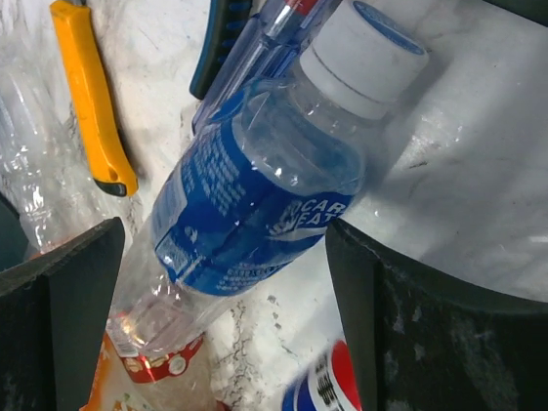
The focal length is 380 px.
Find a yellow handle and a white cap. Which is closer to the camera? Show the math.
Yellow handle: at (108, 162), depth ≈ 24.5 cm
White cap: at (362, 60), depth ≈ 10.7 cm
Depths: 10.7 < 24.5
Closer: white cap
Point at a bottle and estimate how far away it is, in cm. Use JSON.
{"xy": [275, 167], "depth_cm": 11.4}
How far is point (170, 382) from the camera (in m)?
0.258
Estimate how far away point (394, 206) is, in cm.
15.2
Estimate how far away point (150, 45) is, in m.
0.210
